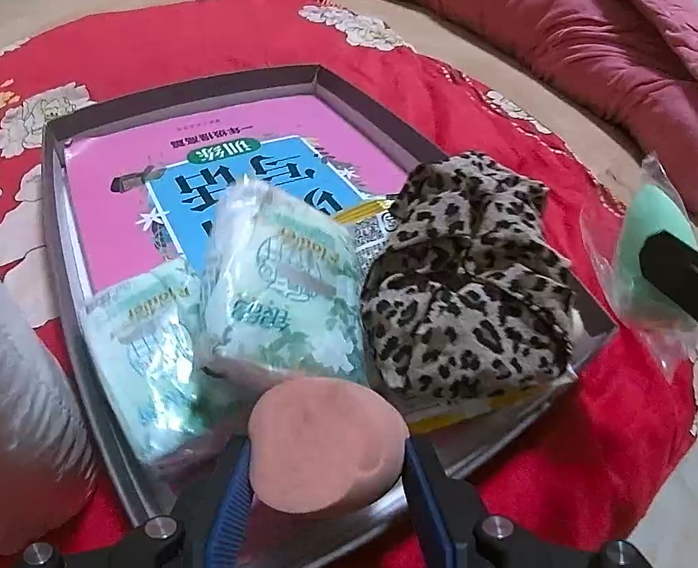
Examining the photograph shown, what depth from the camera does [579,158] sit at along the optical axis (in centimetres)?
38.8

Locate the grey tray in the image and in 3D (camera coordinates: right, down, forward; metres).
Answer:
(100, 393), at (-0.090, 0.037, 0.131)

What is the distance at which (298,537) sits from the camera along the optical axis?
5.07 inches

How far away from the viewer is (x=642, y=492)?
6.49 inches

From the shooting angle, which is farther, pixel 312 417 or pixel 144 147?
pixel 144 147

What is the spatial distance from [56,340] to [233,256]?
0.377ft

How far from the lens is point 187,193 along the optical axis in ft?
0.778

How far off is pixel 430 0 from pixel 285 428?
2.883ft

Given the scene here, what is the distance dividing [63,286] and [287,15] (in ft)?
1.754

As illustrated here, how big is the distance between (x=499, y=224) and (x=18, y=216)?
0.273 m

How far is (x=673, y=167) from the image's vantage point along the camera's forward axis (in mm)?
402

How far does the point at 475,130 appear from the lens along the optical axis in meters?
0.349

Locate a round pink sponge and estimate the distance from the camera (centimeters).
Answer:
(329, 449), 10.3 centimeters

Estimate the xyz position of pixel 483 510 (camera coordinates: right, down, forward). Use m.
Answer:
(0.030, 0.048, 0.079)

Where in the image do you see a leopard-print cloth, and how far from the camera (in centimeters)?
[468,282], 13.5 centimeters

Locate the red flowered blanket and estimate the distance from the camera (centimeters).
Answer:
[557,482], 15.7 centimeters

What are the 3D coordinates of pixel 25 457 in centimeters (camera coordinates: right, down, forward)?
(-9.1, 4.6, 8.6)

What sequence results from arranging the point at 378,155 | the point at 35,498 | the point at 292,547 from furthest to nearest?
the point at 378,155
the point at 292,547
the point at 35,498

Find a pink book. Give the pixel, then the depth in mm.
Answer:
(224, 157), 266 mm

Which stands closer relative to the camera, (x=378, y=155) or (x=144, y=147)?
(x=144, y=147)

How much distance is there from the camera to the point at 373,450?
101 millimetres

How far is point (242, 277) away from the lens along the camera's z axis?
124mm
